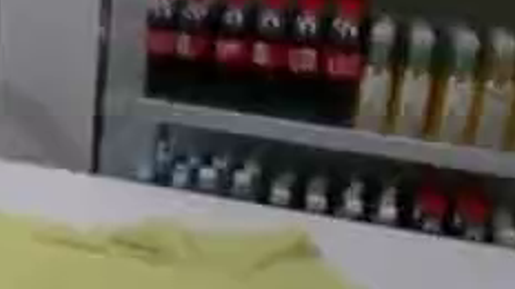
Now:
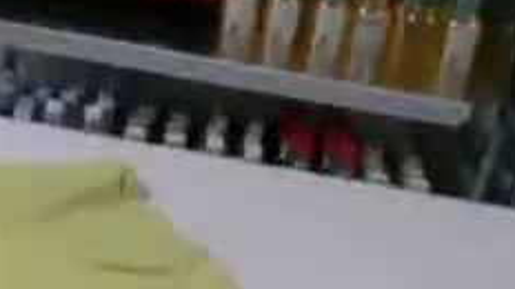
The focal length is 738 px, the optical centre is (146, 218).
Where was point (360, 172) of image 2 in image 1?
[491, 231]
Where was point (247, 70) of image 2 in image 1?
[383, 139]
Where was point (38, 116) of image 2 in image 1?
[193, 181]
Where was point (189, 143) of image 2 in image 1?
[329, 204]
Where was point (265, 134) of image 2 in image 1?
[399, 196]
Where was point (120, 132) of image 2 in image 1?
[268, 195]
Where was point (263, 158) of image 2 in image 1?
[398, 219]
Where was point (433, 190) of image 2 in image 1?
out of view
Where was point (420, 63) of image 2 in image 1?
out of view
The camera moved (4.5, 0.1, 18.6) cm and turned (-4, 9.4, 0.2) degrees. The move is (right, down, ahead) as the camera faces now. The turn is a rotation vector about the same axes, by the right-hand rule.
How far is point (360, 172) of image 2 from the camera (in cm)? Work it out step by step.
Match in image 1: (491, 231)
Lens distortion: small
With the camera's turn undone = (491, 231) rotated by (4, -9.4, -0.2) degrees = (353, 179)
Shift in x = 353 - 360 = -7 px, too small to triangulate
Depth: about 131.4 cm
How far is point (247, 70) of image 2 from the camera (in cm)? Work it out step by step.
Match in image 1: (383, 139)
Lens distortion: small
With the camera's turn undone = (383, 139) rotated by (4, -9.4, -0.2) degrees = (256, 90)
Shift in y = 90 - 70 = 20 px
Pixels from centre = 90 - 218 = -128 px
Depth = (focal length * move down - pixels from centre * move ahead) / shift = (738 * 0.1 - (-128) * 18.6) / 20 = (73.8 - (-2380.8)) / 20 = 2454.6 / 20 = 122.7 cm
